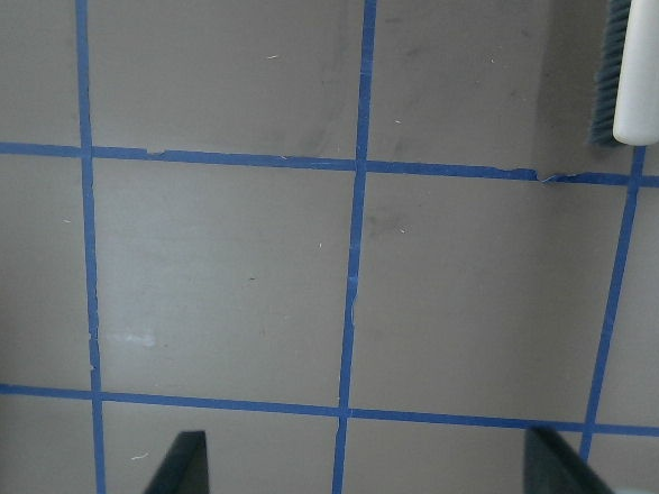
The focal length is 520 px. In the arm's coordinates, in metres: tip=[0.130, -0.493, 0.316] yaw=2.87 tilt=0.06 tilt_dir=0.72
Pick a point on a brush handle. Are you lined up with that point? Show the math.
Brush handle: at (655, 12)
Going straight down, the gripper lands at: (351, 262)
Error right in the picture ≈ 0.218 m
Error up in the picture ≈ 0.189 m
Picture right, in the arm's axes = (cos(yaw), sin(yaw)) = (cos(2.87), sin(2.87)) = (-0.963, 0.268)
Picture up, in the arm's axes = (-sin(yaw), cos(yaw)) = (-0.268, -0.963)
Move = error right × picture right + error up × picture up = 0.218 × (-0.963, 0.268) + 0.189 × (-0.268, -0.963) = (-0.261, -0.124) m
New position = tip + move = (0.130, -0.493) + (-0.261, -0.124) = (-0.131, -0.617) m
Length of the move = √((-0.261)² + (-0.124)²) = 0.289 m
Lined up (within 0.02 m)? 0.289 ≥ 0.02, so no
